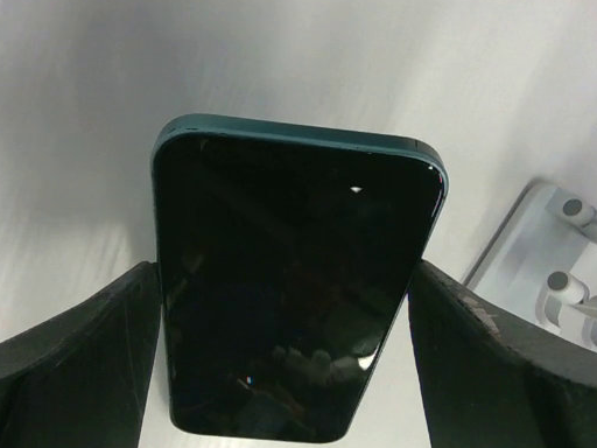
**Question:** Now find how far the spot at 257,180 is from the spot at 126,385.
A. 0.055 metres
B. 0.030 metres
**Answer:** A.

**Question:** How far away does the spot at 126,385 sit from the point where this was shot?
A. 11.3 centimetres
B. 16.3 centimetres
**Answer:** A.

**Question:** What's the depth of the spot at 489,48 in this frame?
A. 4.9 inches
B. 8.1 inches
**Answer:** B.

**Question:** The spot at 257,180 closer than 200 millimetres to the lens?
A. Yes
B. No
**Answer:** A.

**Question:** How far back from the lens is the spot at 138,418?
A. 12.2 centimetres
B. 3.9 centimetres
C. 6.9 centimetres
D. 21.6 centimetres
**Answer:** A.

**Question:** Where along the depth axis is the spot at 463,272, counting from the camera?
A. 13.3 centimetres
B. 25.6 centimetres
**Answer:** B.

